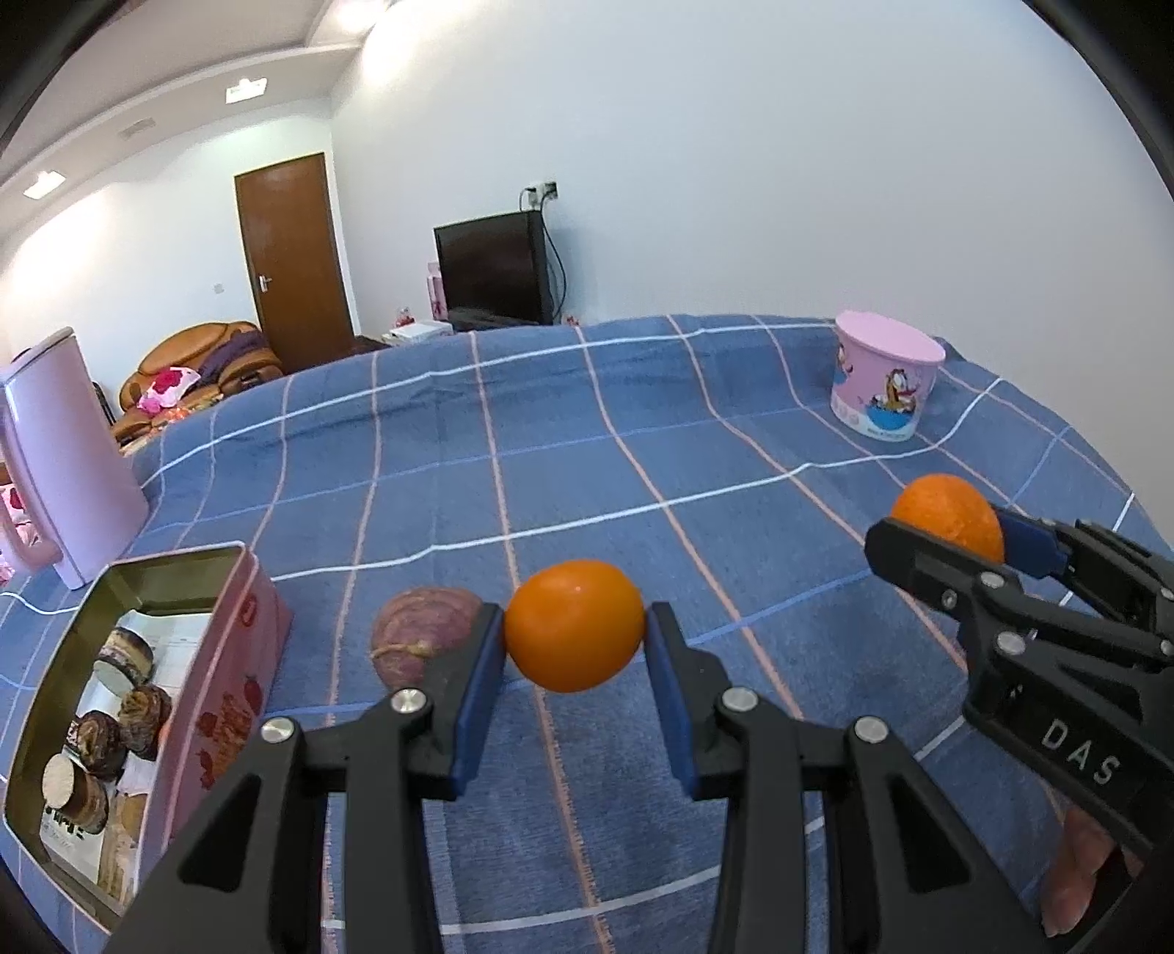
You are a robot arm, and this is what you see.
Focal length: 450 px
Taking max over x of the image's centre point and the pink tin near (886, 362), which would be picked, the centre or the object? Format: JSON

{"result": "the object"}

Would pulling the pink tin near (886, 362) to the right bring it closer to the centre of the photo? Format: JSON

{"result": "no"}

